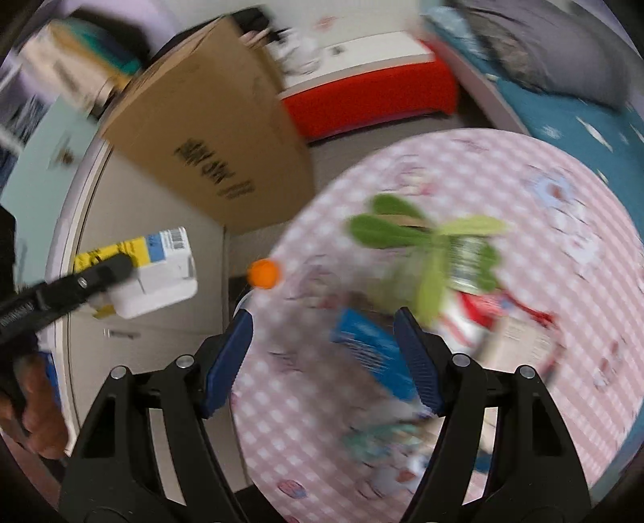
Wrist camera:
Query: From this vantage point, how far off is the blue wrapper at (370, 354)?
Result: That's 167 mm.
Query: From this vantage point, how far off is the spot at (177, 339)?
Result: That's 694 mm.
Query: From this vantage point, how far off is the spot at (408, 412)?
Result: That's 166 mm.
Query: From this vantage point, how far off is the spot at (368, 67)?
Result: That's 796 mm.
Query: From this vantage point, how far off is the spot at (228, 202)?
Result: That's 920 mm.
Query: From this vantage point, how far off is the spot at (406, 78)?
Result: That's 803 mm.
